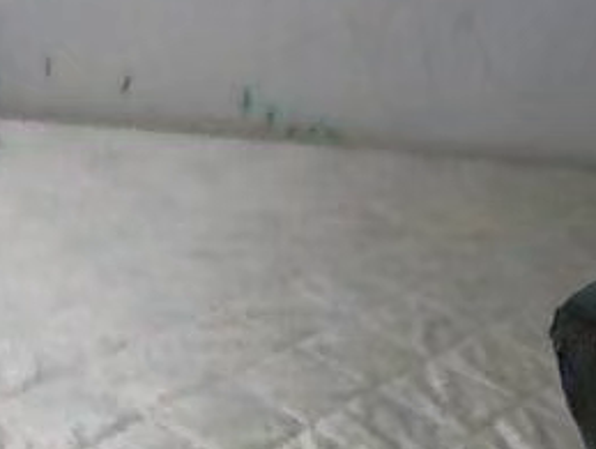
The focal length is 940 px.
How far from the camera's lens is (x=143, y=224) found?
3.477 feet

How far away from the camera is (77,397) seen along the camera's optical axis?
2.465 feet

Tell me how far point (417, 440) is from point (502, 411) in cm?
9.8

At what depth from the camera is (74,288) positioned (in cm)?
90.9

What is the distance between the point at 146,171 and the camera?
1.20 meters

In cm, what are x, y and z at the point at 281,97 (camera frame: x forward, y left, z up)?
(137.7, 2.6, 18.5)

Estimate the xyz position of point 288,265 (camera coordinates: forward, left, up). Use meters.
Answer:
(1.013, 0.012, -0.045)

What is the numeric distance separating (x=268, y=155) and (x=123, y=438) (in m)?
0.66

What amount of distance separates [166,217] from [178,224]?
23 millimetres

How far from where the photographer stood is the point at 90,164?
120.2cm

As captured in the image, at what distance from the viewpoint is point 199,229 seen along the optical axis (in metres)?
1.07

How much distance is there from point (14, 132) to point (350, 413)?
2.331 feet

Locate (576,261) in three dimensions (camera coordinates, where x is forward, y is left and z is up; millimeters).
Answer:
(1129, -321, -44)

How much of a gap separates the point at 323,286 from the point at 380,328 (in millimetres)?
87

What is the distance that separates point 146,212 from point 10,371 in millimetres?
354

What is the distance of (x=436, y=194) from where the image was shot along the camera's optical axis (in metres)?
1.26

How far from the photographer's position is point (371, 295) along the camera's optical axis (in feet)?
3.21

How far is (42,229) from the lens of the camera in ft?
3.32
